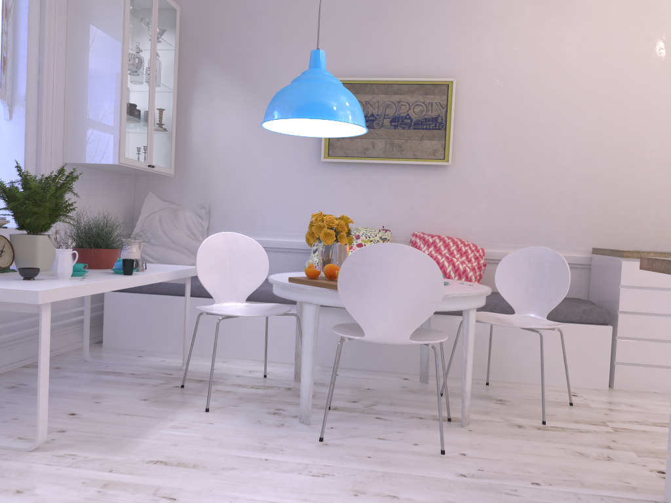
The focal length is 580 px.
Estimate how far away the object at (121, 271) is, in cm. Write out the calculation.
Edges: (111, 270), (137, 271)
Physical size ≈ 12.9 cm
Apparent size = sqrt((137 - 111)^2 + (271 - 270)^2) = 26 px
Depth = focal length * physical size / apparent size = 580 * 12.9 / 26 = 287.8 cm
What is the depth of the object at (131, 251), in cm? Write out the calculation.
Edges: (120, 252), (141, 252)
Physical size ≈ 12.5 cm
Apparent size = 141 - 120 = 21 px
Depth = focal length * physical size / apparent size = 580 * 12.5 / 21 = 345.2 cm
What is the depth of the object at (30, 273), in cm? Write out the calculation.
Edges: (18, 272), (39, 272)
Physical size ≈ 8.8 cm
Apparent size = 39 - 18 = 21 px
Depth = focal length * physical size / apparent size = 580 * 8.8 / 21 = 243.0 cm
